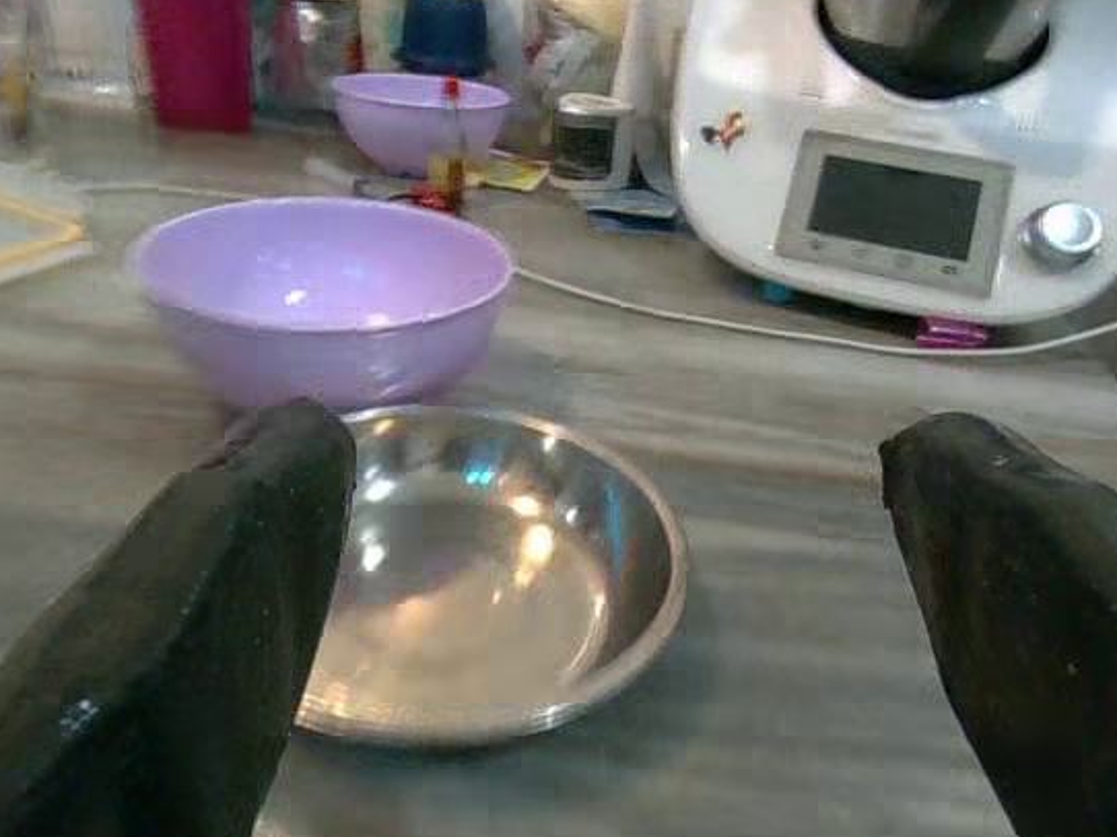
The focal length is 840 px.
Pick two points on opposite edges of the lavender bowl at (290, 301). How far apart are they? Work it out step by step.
Physical size ≈ 11.7 cm
Edges: (141, 296), (499, 310)
Size in pixels = sqrt((499 - 141)^2 + (310 - 296)^2) = 358 px
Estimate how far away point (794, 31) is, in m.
0.518
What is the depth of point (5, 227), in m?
0.458
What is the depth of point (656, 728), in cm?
21.2
